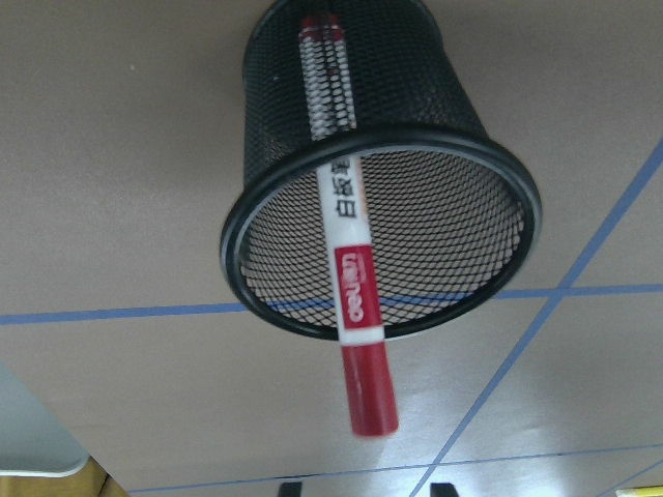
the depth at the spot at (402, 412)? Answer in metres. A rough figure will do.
0.51 m
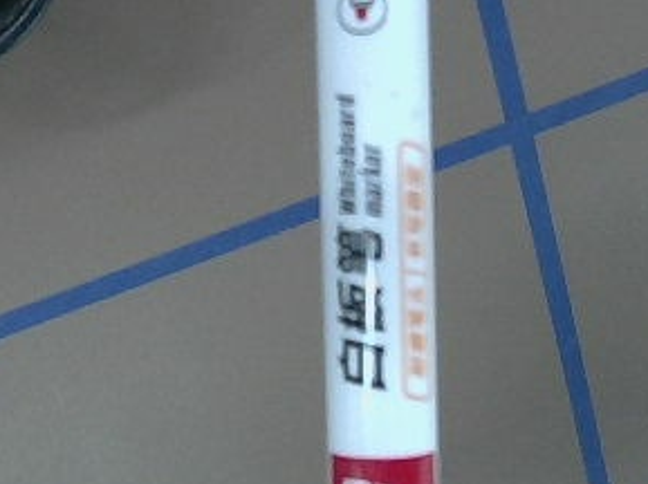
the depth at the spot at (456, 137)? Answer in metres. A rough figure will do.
0.43 m
